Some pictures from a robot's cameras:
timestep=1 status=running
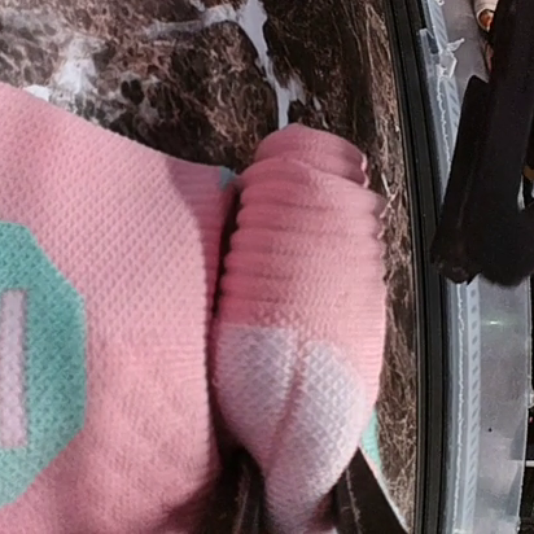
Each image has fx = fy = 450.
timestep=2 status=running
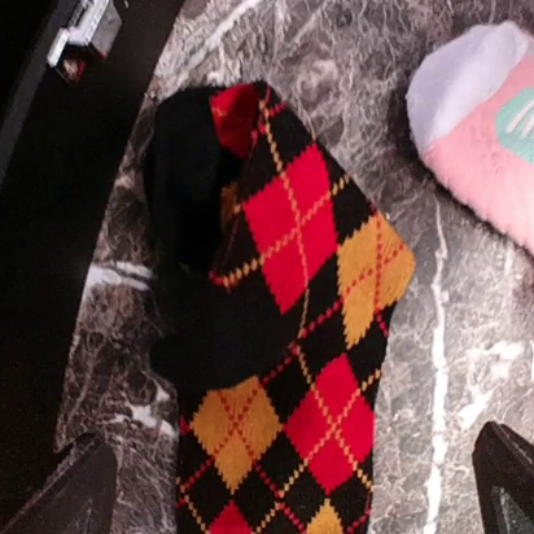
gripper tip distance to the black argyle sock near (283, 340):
4.9cm
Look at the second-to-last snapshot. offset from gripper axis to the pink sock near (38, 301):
left by 3.8cm; up by 5.3cm
